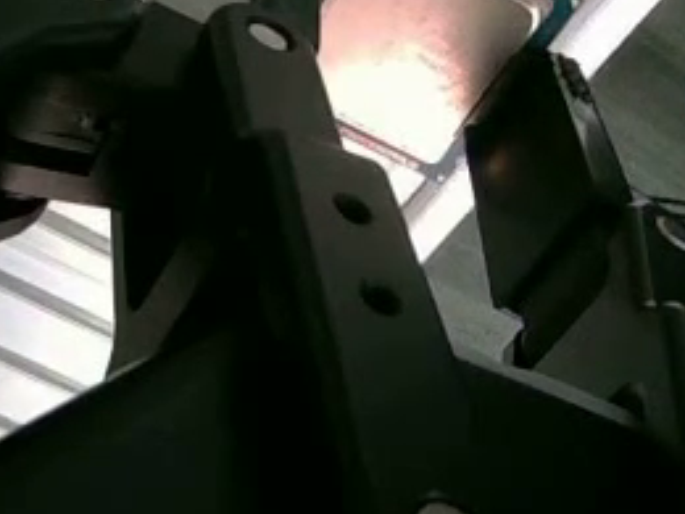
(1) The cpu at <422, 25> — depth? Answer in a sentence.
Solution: The range from the camera to the cpu at <422, 25> is 14.8 cm.
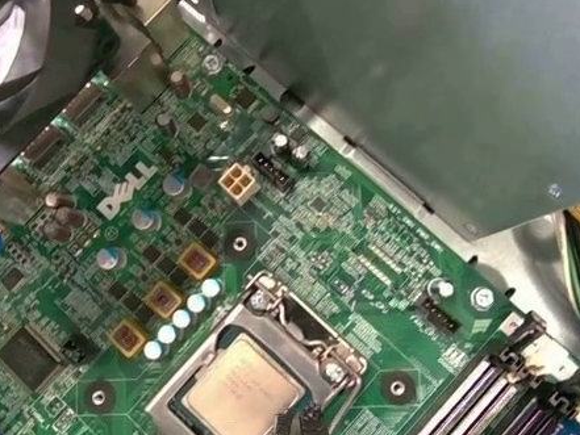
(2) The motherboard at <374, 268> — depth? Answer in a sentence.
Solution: The range from the camera to the motherboard at <374, 268> is 19.1 cm.
